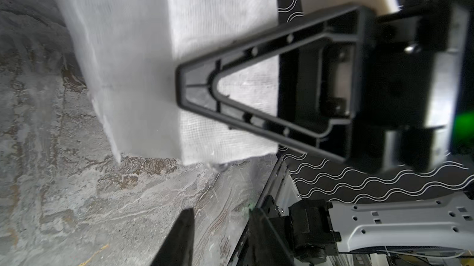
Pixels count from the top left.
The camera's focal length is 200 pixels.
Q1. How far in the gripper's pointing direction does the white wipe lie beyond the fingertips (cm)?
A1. Roughly 2.1 centimetres

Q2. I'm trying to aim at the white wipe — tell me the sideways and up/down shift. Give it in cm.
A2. 2.9 centimetres left, 8.1 centimetres up

